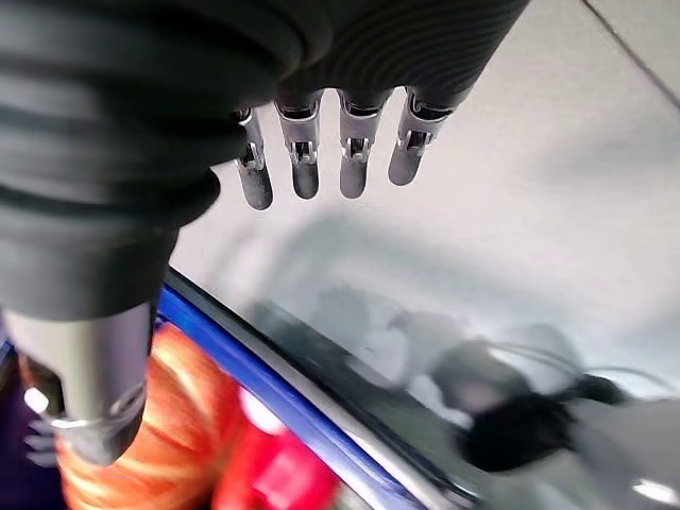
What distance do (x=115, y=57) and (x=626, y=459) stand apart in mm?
298

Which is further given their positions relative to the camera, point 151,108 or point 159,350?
point 159,350

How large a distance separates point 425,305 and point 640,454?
1.347 ft

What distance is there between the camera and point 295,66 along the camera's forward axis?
0.214 feet

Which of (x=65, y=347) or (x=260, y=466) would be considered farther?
(x=260, y=466)

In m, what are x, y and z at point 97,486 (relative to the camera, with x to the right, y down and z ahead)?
(-0.205, 0.194, 0.300)

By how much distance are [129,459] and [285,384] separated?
0.197 meters

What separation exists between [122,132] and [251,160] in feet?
0.331

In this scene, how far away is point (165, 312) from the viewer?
31.4cm

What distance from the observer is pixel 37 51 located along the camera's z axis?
0.115ft

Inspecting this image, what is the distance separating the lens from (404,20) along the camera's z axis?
66mm

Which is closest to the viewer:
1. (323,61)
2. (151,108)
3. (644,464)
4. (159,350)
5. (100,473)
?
(151,108)

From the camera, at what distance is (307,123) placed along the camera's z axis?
145 millimetres

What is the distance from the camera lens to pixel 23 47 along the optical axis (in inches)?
1.40

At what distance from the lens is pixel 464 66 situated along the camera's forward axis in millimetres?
85

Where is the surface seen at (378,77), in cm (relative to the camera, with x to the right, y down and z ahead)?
(1.4, -5.0, 8.6)

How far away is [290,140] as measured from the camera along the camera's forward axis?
0.161m

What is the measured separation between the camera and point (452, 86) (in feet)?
0.318

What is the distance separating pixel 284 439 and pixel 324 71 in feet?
1.199

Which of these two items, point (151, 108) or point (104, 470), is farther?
point (104, 470)

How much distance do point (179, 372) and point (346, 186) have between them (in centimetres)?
28.5

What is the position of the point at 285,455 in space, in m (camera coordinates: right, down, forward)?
(-0.039, 0.185, 0.337)

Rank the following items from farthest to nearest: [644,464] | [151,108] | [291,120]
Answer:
[644,464]
[291,120]
[151,108]
